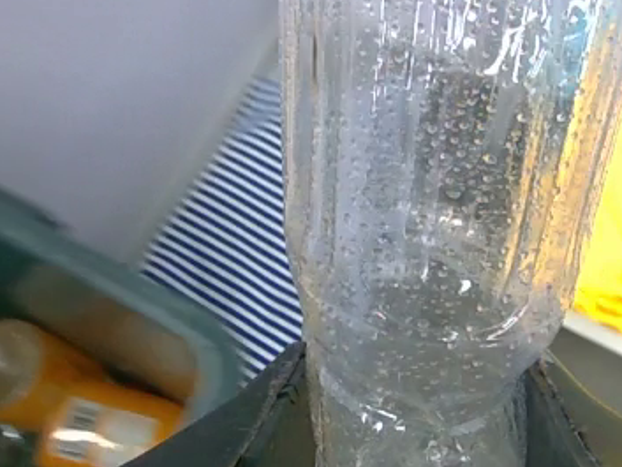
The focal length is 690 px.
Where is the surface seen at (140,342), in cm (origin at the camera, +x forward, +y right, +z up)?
(28.4, -6.7, -4.4)

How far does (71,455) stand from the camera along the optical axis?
1.374ft

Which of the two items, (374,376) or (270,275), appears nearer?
(374,376)

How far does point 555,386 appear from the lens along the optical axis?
10.8 centimetres

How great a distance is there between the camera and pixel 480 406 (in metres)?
0.118

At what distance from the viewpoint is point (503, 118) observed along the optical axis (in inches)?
3.64

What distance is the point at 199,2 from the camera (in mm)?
601

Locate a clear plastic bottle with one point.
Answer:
[450,200]

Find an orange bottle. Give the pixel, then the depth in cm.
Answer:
(62, 402), 44.1 cm

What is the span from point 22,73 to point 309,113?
1.366 feet

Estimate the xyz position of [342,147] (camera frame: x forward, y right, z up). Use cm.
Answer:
(10.0, 0.5, 1.2)

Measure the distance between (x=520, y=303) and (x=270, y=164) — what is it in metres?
0.524

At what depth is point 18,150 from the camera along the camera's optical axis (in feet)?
1.602

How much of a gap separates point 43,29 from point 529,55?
0.440 m

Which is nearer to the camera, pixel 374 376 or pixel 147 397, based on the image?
pixel 374 376

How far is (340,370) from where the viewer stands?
119mm

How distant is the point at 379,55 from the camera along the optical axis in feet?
0.298

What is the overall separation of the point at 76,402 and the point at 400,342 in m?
0.364

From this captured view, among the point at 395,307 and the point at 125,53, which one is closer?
the point at 395,307
